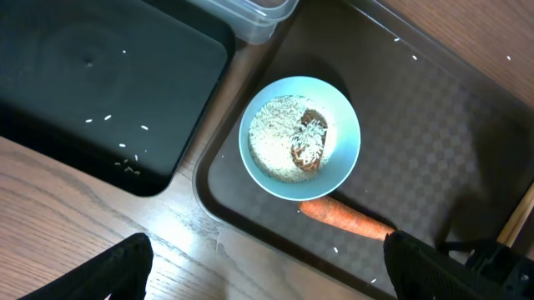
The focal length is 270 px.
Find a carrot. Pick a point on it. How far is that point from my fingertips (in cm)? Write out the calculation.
Where the fingertips would meet: pixel (266, 246), depth ≈ 9.5 cm
Carrot: pixel (325, 209), depth ≈ 28.7 cm
Forward = object depth - fingertip depth = 28.7 - 9.5 = 19.2 cm
Right of the fingertips ≈ 6.1 cm
Down from the fingertips ≈ 2.9 cm
Total distance = √(forward² + right² + down²) = √(19.2² + 6.1² + 2.9²) = 20.4 cm
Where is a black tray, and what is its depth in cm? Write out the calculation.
Pixel: (440, 178)
Edges: (303, 261), (444, 50)
Span in the image = √((444 - 303)² + (261 - 50)²) = 254 px
True span ≈ 30.6 cm
Depth = focal length × true span / span in the image = 270 × 30.6 / 254 = 32.5 cm
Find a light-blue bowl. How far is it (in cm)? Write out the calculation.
Pixel: (299, 86)
Edges: (299, 77), (299, 200)
Span in the image = 200 - 77 = 123 px
True span ≈ 12.5 cm
Depth = focal length × true span / span in the image = 270 × 12.5 / 123 = 27.4 cm
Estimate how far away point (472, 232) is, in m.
0.343
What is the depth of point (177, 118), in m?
0.292
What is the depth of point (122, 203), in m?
0.291
